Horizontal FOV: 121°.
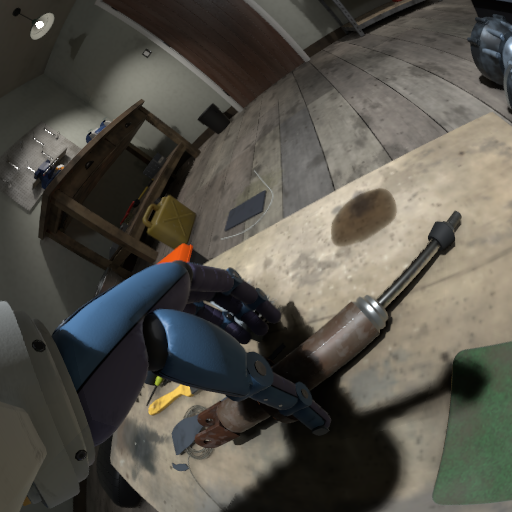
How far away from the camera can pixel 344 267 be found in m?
0.224

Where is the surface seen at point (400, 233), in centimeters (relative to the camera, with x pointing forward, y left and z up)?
(19.5, -13.3, 2.1)

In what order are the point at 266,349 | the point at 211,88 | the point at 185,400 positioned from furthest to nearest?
the point at 211,88, the point at 185,400, the point at 266,349

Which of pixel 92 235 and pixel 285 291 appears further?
pixel 92 235

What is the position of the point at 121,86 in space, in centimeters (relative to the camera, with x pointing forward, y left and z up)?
(192.5, 148.7, 187.3)

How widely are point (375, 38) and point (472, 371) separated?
6.301 feet

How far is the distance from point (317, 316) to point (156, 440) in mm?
323

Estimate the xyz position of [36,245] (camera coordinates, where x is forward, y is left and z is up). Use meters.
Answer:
(1.325, 1.691, 0.081)

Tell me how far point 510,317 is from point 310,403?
150mm

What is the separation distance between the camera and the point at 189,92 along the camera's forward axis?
2.068m

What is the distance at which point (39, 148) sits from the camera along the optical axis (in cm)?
145.6

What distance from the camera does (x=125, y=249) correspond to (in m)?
1.485

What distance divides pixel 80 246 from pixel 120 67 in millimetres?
1948

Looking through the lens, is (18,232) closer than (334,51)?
Yes

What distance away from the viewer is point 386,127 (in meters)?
0.607

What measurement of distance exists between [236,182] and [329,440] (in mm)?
1172

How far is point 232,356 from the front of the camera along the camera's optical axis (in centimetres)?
9.4

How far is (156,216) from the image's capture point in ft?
3.849

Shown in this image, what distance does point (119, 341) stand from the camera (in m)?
0.063

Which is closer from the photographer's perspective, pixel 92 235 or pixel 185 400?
pixel 185 400

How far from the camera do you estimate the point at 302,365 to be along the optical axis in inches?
6.13

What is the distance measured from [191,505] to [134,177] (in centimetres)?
272.2

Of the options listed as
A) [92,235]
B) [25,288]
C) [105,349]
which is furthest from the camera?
[92,235]
